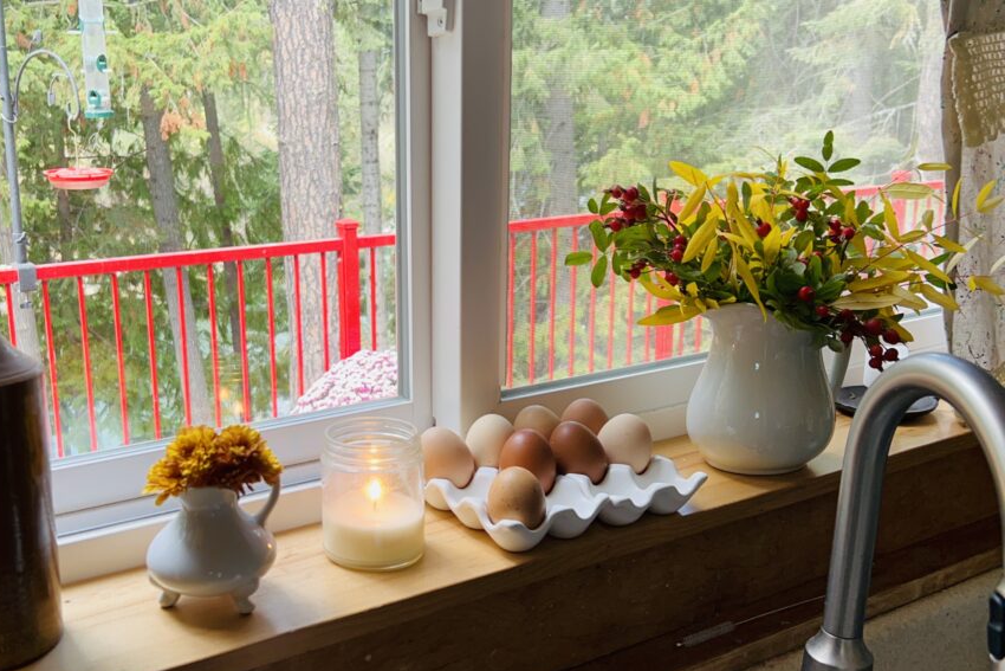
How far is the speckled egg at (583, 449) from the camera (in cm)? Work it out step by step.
Edges: (563, 421), (600, 482)
Actual size ≈ 8.4 cm
Size in pixels = √((600 - 563)² + (482 - 421)²) = 71 px
Focal length ≈ 960 px
Distance from the camera = focal length × actual size / size in pixels = 960 × 8.4 / 71 = 113.6 cm
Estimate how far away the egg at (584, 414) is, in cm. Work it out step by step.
Edges: (566, 405), (606, 422)
Actual size ≈ 5.4 cm
Size in pixels = √((606 - 566)² + (422 - 405)²) = 43 px
Distance from the camera = focal length × actual size / size in pixels = 960 × 5.4 / 43 = 120.6 cm
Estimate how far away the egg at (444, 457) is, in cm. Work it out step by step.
Edges: (447, 428), (447, 481)
Actual size ≈ 6.2 cm
Size in pixels = 481 - 428 = 53 px
Distance from the camera = focal length × actual size / size in pixels = 960 × 6.2 / 53 = 112.3 cm
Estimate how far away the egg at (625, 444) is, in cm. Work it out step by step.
Edges: (634, 414), (634, 472)
Actual size ≈ 7.0 cm
Size in pixels = 472 - 414 = 58 px
Distance from the camera = focal length × actual size / size in pixels = 960 × 7.0 / 58 = 115.9 cm
